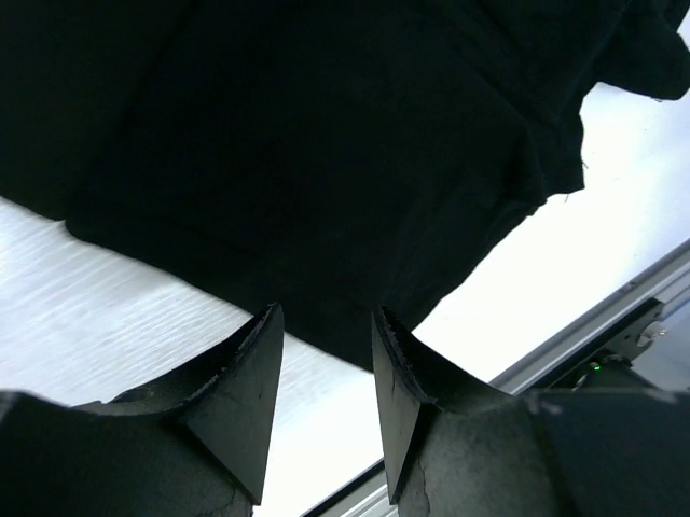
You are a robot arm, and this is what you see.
The spot at pixel (623, 96) appears at a camera distance of 9 in.
In this image, the depth of the spot at pixel (607, 117) is roughly 9 in.
Going straight from the spot at pixel (607, 117) to the spot at pixel (112, 78) covers 10 in.
